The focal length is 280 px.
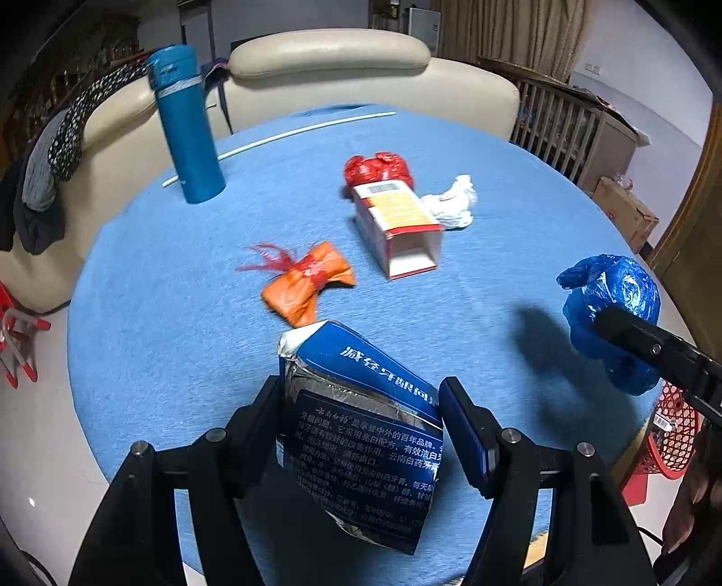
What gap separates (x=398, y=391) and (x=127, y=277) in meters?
0.315

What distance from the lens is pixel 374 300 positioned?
0.214m

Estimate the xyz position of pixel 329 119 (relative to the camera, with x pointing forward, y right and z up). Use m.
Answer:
(0.526, -0.068, 0.435)

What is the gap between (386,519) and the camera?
0.081 m

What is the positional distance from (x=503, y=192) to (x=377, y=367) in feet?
1.159

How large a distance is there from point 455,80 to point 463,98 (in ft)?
0.206

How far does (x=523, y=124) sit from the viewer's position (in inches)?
61.37

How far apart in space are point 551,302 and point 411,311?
14.0 cm

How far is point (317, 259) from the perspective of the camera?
0.671ft

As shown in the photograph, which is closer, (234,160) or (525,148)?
(234,160)

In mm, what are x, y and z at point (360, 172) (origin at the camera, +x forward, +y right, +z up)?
(266, 1, 143)

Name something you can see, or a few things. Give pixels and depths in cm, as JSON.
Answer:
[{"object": "open red-and-white carton", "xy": [397, 226], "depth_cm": 19.5}, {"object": "crumpled blue toothpaste box", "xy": [366, 433], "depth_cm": 9.6}, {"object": "thin white rod", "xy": [280, 136], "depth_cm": 45.6}, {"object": "red plastic wad", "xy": [375, 167], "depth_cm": 26.9}, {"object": "cream sofa", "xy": [361, 77], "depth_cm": 53.1}, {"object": "orange wrapper", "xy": [307, 284], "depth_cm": 19.5}]

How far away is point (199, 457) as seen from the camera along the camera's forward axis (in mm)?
60

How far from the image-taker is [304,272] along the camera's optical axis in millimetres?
198

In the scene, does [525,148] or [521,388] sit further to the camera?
[525,148]

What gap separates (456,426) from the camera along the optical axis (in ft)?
0.312

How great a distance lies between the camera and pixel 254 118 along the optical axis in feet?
1.848

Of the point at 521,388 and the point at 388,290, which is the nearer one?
the point at 521,388
